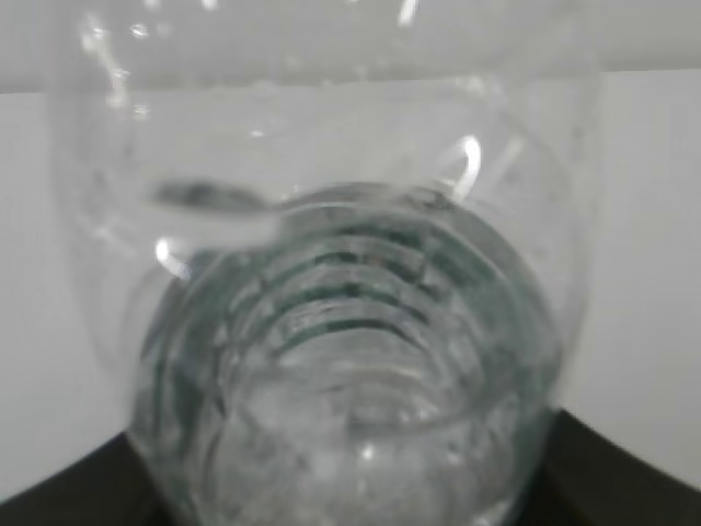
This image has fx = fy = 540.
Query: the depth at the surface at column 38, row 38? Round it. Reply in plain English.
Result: From the lens, the surface at column 38, row 38 is about 0.39 m away.
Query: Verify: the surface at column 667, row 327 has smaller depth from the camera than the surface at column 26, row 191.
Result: Yes
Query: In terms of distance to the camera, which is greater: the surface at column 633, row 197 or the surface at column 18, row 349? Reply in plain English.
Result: Comparing the surface at column 633, row 197 with the surface at column 18, row 349, the object at greater depth is the surface at column 633, row 197.
